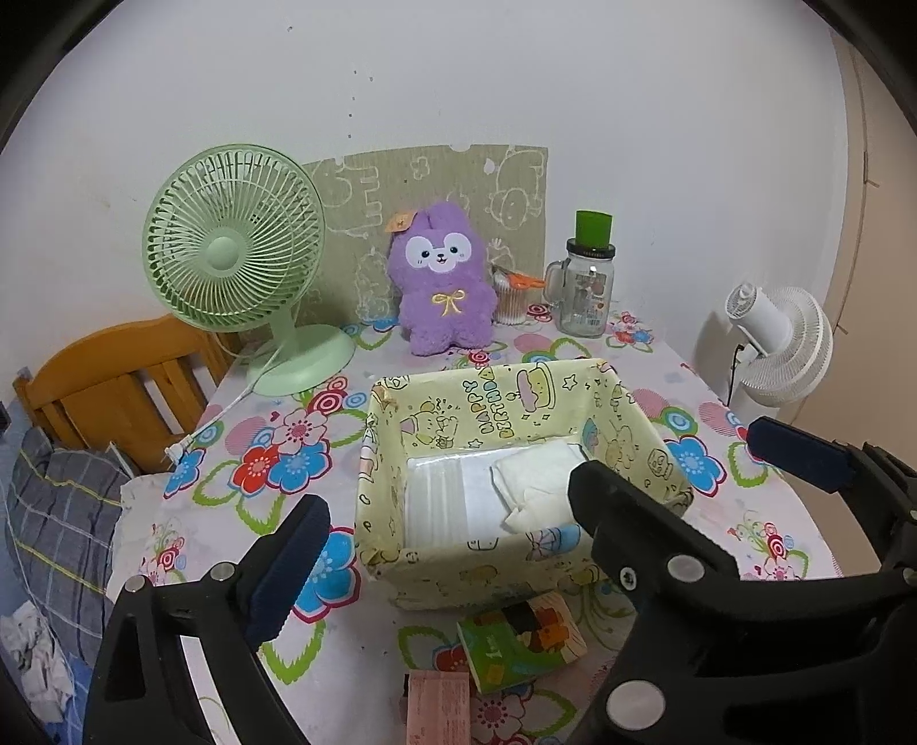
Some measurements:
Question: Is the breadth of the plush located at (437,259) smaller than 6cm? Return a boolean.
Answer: false

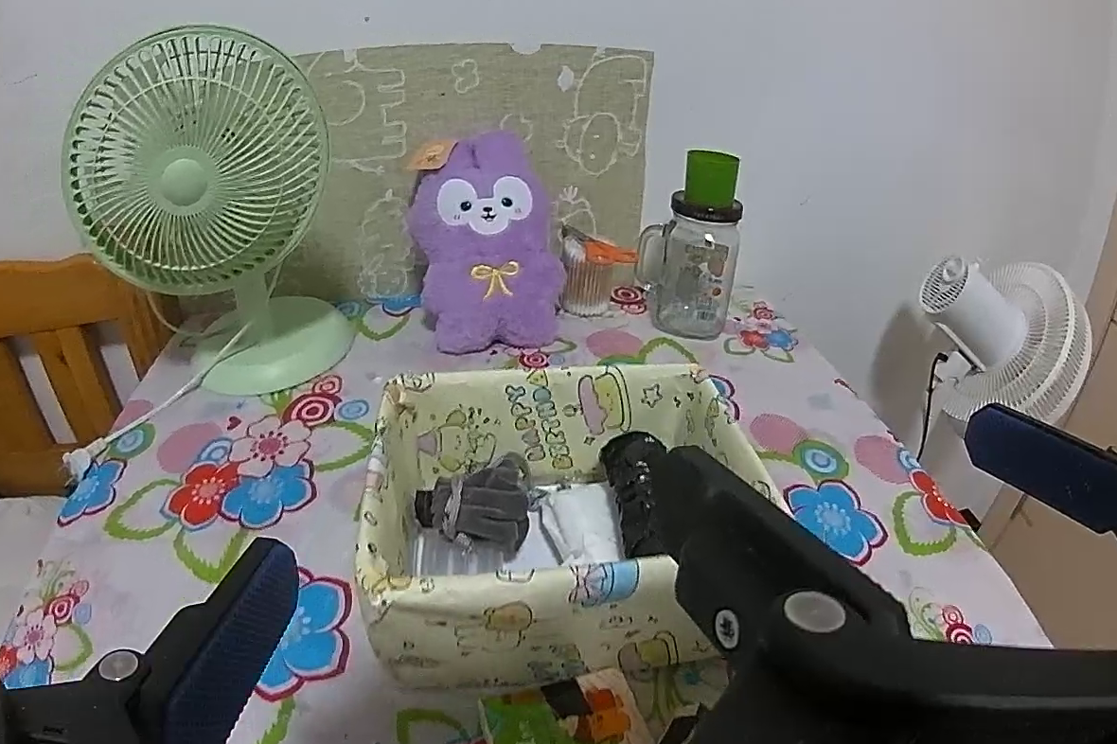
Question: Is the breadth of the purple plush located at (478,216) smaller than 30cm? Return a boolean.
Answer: true

